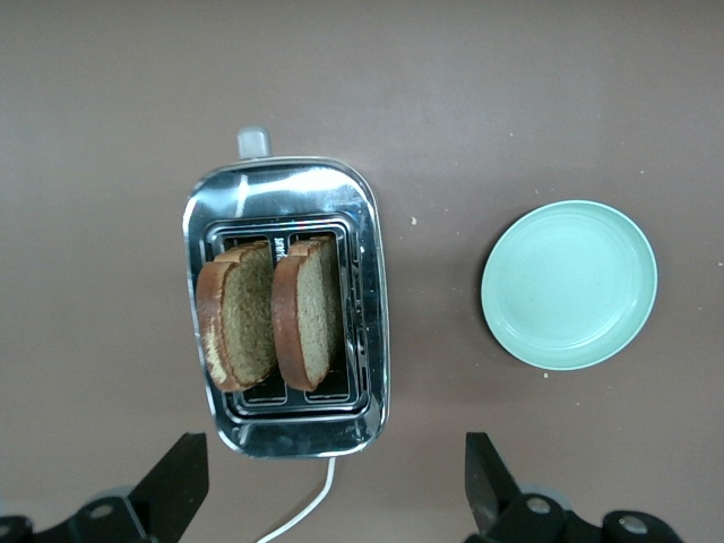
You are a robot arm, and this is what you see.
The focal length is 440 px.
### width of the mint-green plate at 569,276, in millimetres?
198 millimetres

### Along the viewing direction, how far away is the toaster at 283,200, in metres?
Approximately 0.330 metres.

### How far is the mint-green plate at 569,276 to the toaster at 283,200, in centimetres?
Just about 35.6 centimetres.

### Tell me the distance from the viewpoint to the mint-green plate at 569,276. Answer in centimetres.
Maybe 51.2 centimetres.

